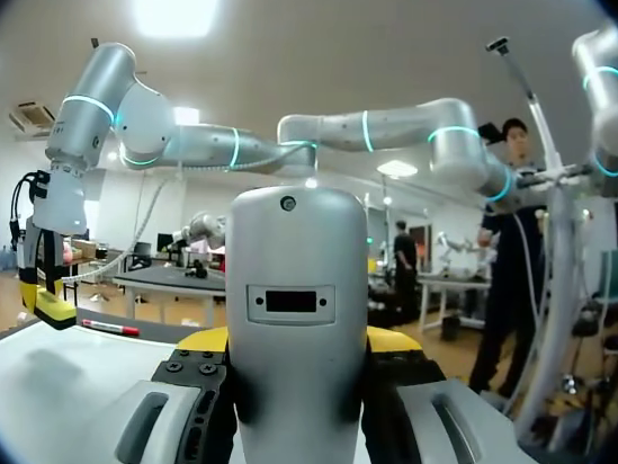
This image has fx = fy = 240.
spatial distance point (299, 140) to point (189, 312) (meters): 3.04
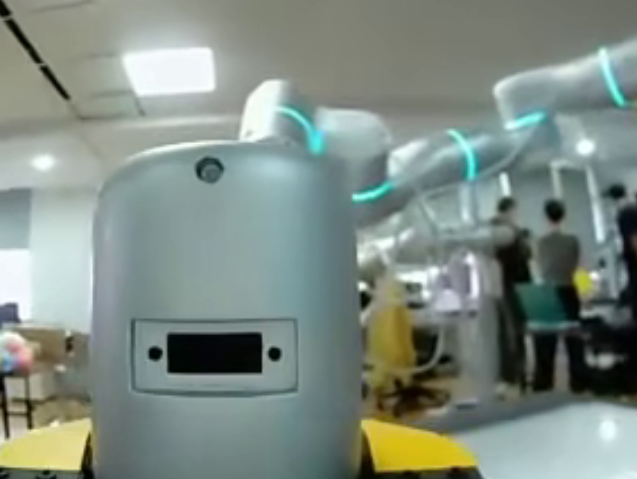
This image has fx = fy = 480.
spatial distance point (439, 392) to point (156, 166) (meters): 4.18
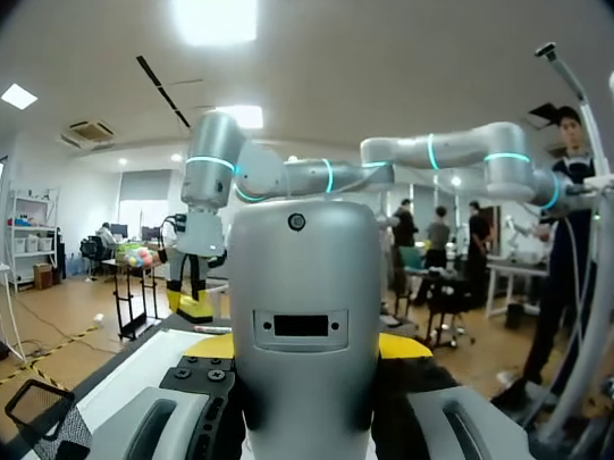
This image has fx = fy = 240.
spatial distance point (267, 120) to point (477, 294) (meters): 3.65
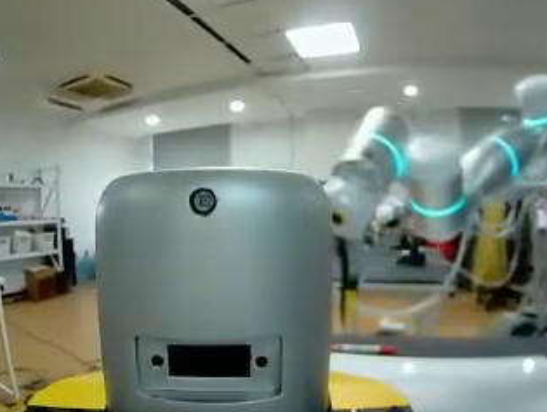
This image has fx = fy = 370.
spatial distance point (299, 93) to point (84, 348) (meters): 3.72
